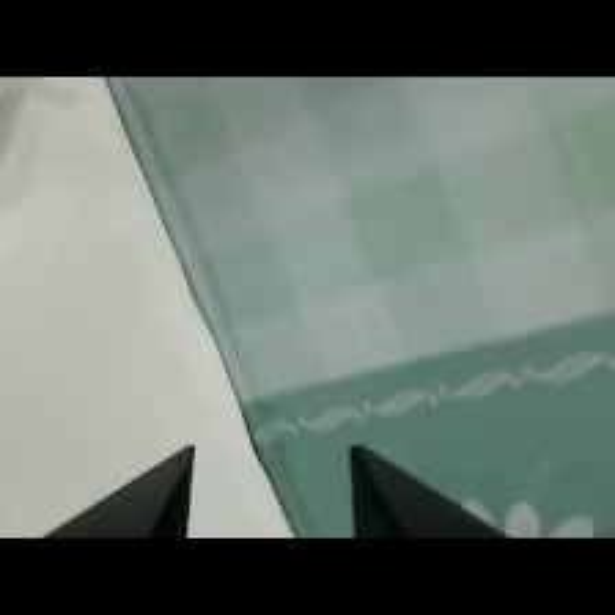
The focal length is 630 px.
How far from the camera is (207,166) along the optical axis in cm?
30.5

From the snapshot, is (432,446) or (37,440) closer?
(432,446)

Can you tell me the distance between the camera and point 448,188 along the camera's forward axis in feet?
0.860

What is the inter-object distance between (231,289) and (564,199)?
6.09 inches

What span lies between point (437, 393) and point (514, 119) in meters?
0.119

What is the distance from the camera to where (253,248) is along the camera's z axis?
0.307m

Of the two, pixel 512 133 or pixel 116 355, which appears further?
pixel 116 355

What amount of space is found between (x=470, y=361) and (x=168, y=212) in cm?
16.4

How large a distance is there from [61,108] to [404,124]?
0.591 ft

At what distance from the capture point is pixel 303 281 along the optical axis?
301mm

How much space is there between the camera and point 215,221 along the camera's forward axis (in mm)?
311

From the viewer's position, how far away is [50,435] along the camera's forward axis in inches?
15.82

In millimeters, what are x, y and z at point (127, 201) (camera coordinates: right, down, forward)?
(-73, -73, 330)

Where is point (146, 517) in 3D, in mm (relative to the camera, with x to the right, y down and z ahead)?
(-27, 40, 142)

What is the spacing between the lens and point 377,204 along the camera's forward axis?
0.905 feet

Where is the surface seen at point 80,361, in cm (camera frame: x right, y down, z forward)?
(-11.0, 1.2, 37.4)

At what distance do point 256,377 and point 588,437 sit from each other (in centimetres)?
15.6

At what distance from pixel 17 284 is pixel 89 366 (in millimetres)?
65

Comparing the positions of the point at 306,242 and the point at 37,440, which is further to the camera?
the point at 37,440

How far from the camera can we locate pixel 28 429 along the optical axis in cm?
40.8

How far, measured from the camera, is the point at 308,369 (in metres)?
0.314
